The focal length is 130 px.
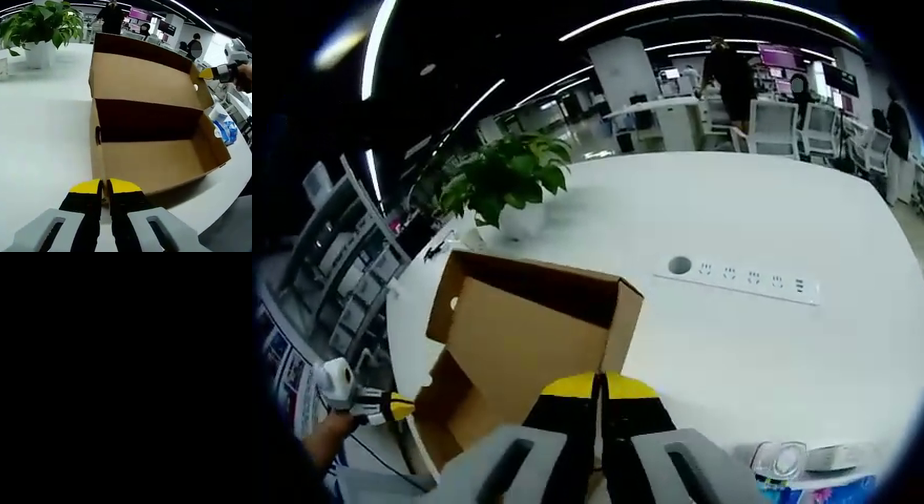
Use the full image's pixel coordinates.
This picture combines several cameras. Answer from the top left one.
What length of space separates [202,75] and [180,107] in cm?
15.4

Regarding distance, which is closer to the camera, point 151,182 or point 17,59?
point 151,182

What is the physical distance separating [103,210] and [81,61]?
1.932 feet

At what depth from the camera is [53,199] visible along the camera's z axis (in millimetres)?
147

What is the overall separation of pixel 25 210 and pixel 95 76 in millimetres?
266

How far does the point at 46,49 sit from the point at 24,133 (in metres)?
0.35

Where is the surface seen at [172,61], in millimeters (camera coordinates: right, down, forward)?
(138, -176, 303)

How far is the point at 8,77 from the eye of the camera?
0.30 metres

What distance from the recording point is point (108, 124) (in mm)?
212

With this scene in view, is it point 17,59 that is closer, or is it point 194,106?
point 194,106

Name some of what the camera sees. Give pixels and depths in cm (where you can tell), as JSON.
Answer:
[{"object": "small white cup", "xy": [1, 69]}, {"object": "shoe box", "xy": [160, 154], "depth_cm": 23.5}, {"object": "potted plant", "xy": [39, 27], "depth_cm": 23.3}, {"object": "lid", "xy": [140, 77], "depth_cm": 24.9}]

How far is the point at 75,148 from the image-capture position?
0.22 metres

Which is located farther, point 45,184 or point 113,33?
point 113,33

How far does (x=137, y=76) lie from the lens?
0.808ft

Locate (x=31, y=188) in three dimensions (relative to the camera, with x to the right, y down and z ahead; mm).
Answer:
(-149, 105, 142)

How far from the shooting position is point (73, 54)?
580 millimetres

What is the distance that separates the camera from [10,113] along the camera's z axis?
0.21 metres

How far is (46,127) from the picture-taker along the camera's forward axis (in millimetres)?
229
